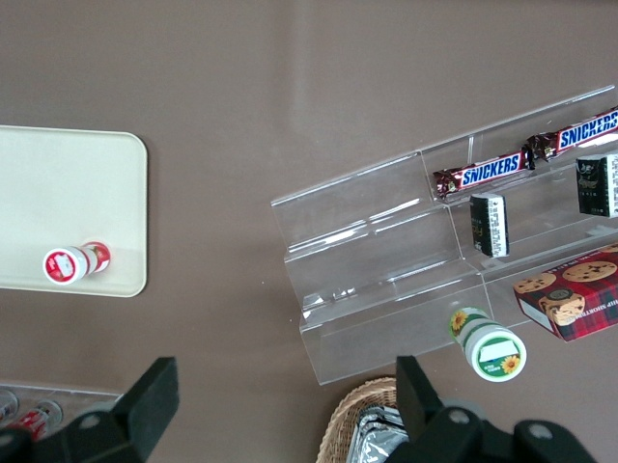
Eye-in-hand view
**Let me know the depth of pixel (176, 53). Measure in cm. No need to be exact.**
57

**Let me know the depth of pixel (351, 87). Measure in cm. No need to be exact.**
56

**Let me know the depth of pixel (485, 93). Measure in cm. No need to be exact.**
56

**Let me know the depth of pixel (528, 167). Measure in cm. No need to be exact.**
50

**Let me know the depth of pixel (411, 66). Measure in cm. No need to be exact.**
55

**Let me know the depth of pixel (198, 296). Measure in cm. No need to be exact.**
62

